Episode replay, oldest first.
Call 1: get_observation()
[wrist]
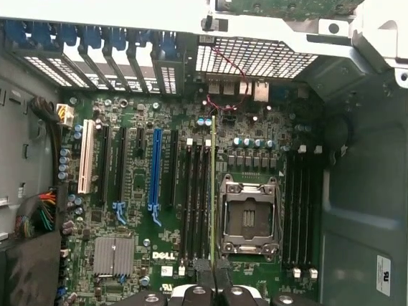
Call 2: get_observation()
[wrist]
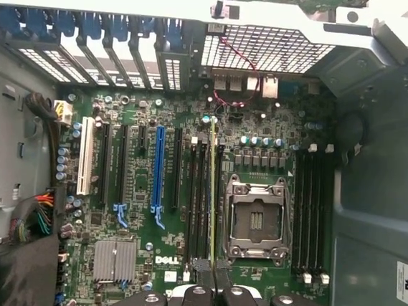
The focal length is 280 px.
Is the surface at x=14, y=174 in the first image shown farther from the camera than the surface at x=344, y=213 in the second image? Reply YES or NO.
NO.
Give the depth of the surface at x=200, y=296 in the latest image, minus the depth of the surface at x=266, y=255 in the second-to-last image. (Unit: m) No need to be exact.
-0.25 metres.
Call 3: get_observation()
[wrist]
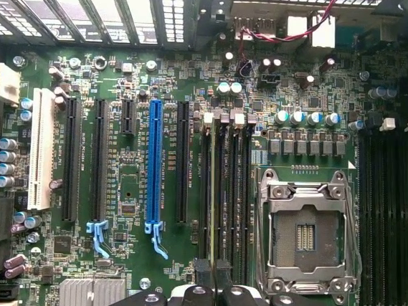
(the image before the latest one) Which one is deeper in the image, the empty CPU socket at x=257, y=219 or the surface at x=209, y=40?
The empty CPU socket at x=257, y=219.
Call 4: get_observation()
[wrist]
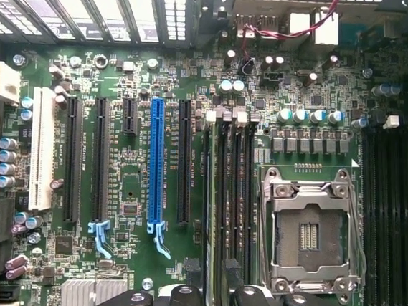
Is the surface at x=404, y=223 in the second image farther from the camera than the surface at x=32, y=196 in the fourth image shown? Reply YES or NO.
YES.
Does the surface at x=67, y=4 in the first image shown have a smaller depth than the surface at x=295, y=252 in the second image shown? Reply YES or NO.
YES.
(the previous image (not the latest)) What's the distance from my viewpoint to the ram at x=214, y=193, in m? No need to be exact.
0.21 metres.
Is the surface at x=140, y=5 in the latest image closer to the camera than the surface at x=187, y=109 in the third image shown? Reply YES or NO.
YES.
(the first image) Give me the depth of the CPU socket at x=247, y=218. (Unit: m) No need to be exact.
0.34 metres.
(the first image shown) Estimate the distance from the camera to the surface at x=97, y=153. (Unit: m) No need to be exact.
0.34 metres.
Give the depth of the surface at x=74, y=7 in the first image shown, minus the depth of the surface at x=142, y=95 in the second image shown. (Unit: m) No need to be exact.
-0.14 metres.
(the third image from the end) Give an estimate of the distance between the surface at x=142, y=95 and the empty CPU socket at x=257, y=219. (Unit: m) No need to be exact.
0.20 metres.
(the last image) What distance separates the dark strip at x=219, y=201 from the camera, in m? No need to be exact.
0.21 metres.
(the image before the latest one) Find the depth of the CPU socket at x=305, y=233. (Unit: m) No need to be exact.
0.22 metres.
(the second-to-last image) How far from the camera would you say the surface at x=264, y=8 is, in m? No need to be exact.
0.20 metres.
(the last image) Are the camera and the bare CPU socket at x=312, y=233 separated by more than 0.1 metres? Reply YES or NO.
YES.
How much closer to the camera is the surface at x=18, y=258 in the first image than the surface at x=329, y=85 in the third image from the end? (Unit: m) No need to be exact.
0.07 metres.
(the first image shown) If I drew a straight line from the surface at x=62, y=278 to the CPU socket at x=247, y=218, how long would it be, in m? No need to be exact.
0.23 metres.
